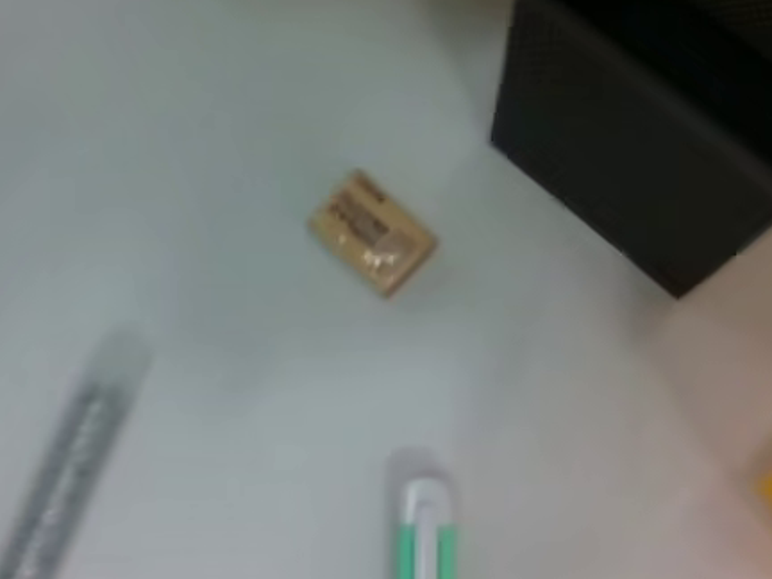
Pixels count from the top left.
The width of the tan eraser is 2.2 cm.
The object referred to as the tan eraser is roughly 3.2 cm long.
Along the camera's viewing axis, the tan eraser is 31.0 cm out.
